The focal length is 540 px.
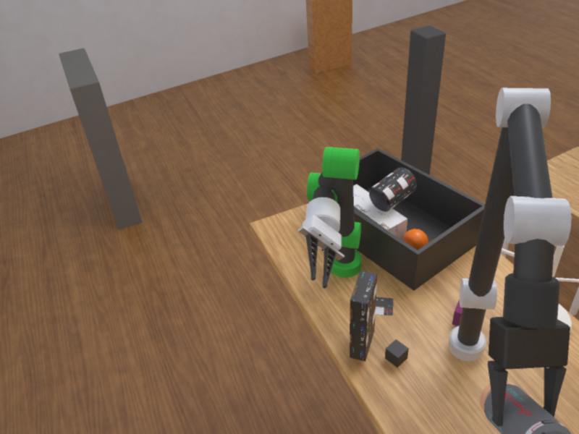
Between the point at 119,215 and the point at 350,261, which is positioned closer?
the point at 350,261

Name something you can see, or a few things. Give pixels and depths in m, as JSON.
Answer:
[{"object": "cube", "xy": [396, 353], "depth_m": 1.134}, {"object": "jar", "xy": [521, 414], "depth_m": 0.664}, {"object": "can", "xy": [393, 189], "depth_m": 1.382}, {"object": "box", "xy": [362, 315], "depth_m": 1.074}]

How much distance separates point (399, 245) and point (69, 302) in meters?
1.765

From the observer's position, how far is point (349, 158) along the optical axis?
43.29 inches

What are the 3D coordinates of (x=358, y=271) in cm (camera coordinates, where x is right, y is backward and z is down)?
(17.3, -136.3, 13.7)

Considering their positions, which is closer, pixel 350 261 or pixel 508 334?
pixel 508 334

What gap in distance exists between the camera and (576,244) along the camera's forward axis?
255.4cm

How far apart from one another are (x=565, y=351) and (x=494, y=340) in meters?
0.082

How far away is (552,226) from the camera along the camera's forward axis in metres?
0.627

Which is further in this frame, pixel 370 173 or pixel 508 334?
pixel 370 173

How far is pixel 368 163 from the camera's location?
5.203ft

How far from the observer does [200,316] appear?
7.745ft

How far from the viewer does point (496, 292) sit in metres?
1.036

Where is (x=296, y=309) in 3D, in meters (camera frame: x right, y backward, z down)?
(0.030, -2.357, 0.399)

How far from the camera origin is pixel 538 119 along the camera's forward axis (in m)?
0.746

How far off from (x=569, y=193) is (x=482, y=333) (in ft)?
4.014

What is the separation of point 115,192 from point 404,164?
169.9cm

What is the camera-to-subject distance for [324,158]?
3.644ft
